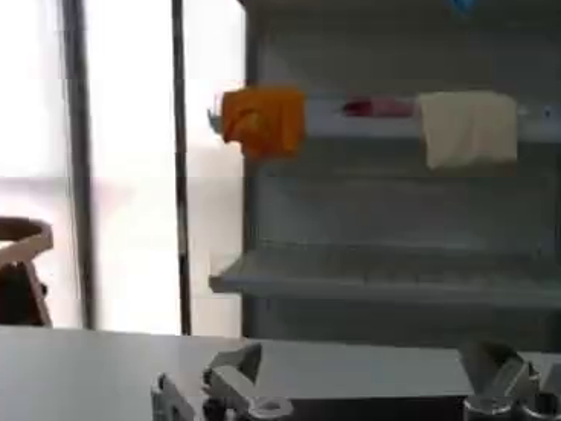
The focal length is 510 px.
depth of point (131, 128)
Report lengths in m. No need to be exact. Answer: Roughly 1.88 metres
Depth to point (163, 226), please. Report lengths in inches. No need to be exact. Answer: Roughly 74 inches
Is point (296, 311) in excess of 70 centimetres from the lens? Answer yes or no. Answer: Yes
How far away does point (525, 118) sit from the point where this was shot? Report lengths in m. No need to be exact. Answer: Roughly 1.03 metres
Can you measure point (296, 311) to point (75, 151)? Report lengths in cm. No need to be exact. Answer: Roughly 102 centimetres
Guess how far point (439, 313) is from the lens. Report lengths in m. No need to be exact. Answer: Roughly 1.41 metres
